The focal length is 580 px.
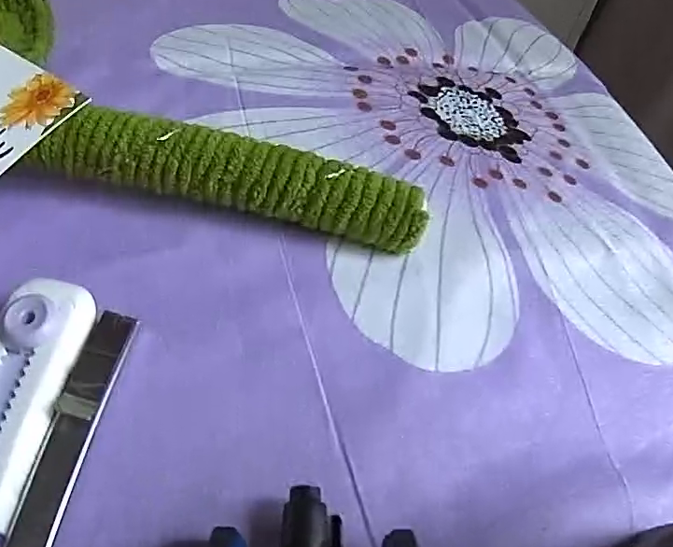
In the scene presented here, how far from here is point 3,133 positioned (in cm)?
15.2

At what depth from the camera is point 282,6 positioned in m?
0.281

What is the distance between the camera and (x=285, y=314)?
161 mm

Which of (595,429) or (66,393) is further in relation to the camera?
(595,429)

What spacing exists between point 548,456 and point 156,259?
5.01 inches

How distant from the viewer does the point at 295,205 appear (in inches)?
6.67

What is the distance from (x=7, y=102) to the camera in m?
0.159

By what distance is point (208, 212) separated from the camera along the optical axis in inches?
7.09

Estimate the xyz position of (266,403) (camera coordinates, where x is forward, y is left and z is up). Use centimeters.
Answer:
(14.3, 1.8, -3.3)

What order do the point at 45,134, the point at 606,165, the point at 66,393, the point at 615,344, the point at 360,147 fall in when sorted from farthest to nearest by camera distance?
the point at 606,165
the point at 360,147
the point at 615,344
the point at 45,134
the point at 66,393

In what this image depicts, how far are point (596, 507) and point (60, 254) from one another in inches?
6.87

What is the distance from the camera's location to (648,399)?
0.166 meters

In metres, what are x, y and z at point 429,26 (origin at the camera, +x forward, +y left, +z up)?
(0.292, -0.050, 0.137)

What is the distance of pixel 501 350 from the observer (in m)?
0.167

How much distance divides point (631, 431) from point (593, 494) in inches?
1.11

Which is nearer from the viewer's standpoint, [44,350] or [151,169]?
[44,350]

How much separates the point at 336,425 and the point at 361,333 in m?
0.030
